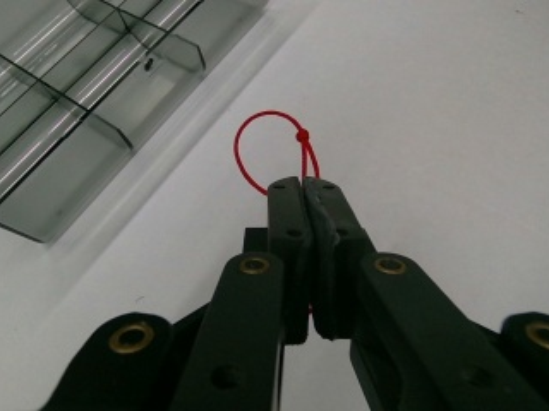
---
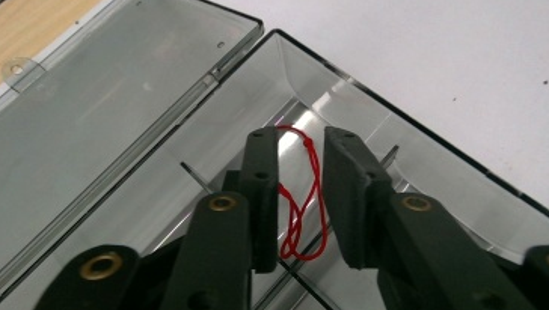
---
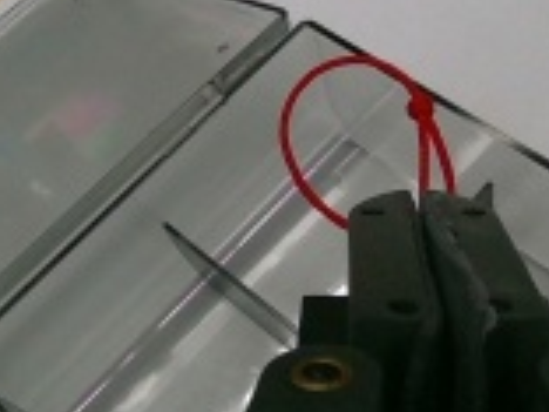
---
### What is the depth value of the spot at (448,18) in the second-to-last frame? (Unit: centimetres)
16.7

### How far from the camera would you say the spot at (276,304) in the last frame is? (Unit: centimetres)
20.9

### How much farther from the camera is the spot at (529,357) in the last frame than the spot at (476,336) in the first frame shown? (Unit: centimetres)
2.3

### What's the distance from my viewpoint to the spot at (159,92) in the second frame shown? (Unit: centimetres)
17.5

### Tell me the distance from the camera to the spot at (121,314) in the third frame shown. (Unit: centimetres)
21.6

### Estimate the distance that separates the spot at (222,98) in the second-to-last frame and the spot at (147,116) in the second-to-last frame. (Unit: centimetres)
6.3

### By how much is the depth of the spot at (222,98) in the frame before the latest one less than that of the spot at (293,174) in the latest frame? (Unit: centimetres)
9.2

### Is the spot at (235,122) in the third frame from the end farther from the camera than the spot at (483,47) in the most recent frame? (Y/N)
N

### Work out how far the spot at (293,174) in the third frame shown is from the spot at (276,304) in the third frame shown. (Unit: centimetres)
3.9

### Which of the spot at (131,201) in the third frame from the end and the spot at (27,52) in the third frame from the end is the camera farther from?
spot at (27,52) in the third frame from the end

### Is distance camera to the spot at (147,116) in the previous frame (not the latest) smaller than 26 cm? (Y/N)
Y

